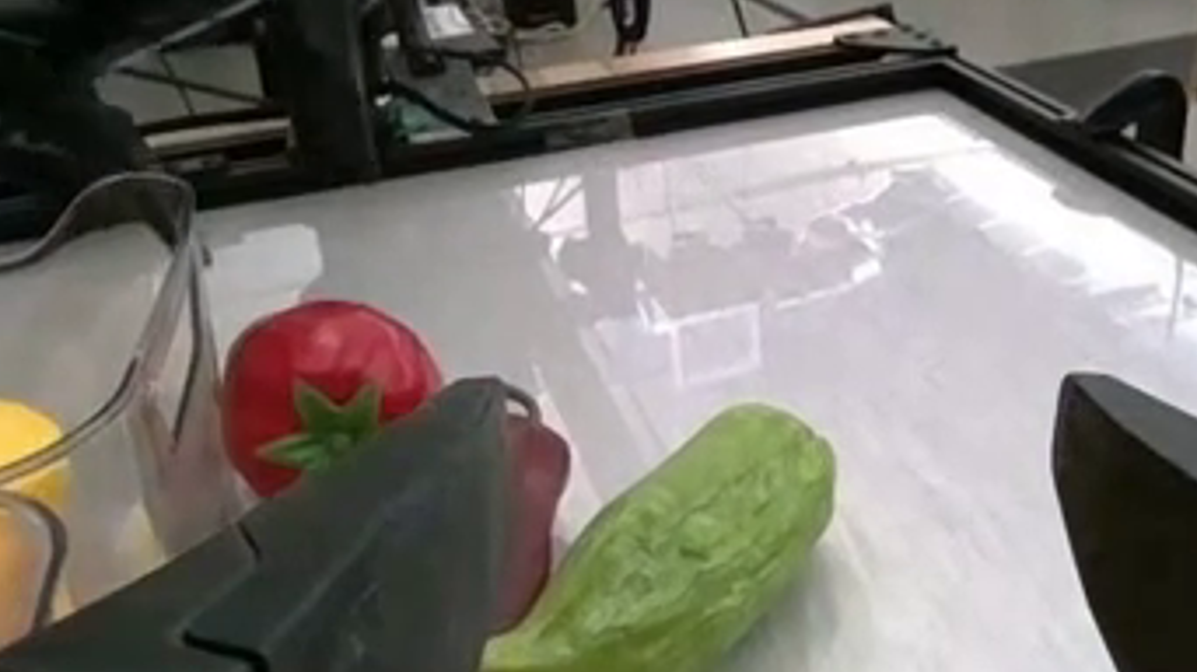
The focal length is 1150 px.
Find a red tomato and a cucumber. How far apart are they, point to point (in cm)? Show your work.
Red tomato: pixel (334, 372), depth ≈ 31.7 cm
Cucumber: pixel (684, 561), depth ≈ 26.4 cm
Difference across the image ≈ 10.4 cm
Depth difference = 31.7 - 26.4 = 5.3 cm
Total distance = sqrt(difference across the image^2 + depth difference^2) = sqrt(10.4^2 + 5.3^2) = 11.7 cm
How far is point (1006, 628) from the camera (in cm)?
29.6
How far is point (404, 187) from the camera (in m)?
0.599
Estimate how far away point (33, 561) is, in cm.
19.6
